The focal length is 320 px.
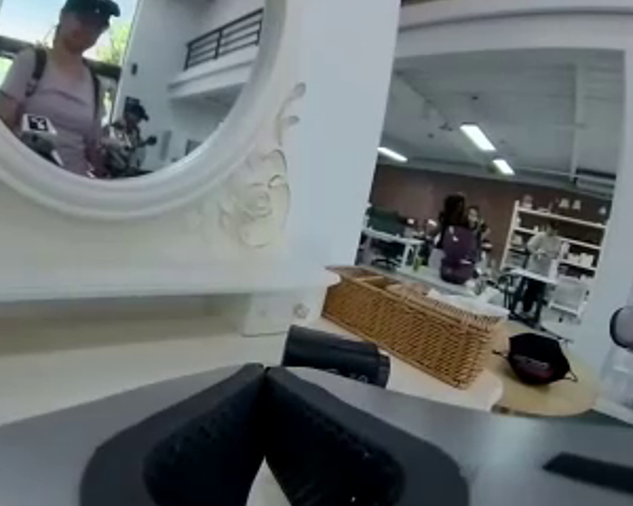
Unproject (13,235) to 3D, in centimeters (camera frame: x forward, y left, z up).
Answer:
(26.7, 34.4, 1.1)

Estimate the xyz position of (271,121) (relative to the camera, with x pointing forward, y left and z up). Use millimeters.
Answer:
(501, 72, 222)

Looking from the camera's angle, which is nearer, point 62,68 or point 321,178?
point 62,68

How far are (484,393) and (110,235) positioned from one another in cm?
57.3

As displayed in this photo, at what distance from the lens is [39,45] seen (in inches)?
9.14

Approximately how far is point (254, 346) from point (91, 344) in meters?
0.212

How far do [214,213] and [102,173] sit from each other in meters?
0.183

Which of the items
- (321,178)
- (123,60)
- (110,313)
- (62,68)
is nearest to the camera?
(62,68)

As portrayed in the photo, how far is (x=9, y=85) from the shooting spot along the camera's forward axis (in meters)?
0.221

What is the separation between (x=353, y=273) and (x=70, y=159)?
1.653 ft

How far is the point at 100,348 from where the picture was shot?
0.316 metres

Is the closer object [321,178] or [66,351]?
[66,351]

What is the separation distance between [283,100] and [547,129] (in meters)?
4.778

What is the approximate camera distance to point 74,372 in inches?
10.42

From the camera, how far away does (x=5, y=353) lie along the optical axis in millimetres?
236

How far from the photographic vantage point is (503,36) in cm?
227.5

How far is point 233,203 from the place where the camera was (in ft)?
1.638

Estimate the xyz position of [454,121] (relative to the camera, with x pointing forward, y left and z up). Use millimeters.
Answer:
(4356, -2081, 1874)

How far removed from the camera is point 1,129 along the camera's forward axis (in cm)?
22.5

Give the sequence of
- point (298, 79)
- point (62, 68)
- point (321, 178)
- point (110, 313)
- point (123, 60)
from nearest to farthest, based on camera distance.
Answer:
point (62, 68), point (123, 60), point (110, 313), point (298, 79), point (321, 178)

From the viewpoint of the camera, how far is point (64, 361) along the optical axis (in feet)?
0.888

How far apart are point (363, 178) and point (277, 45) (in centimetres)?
43.6

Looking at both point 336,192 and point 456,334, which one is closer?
point 456,334
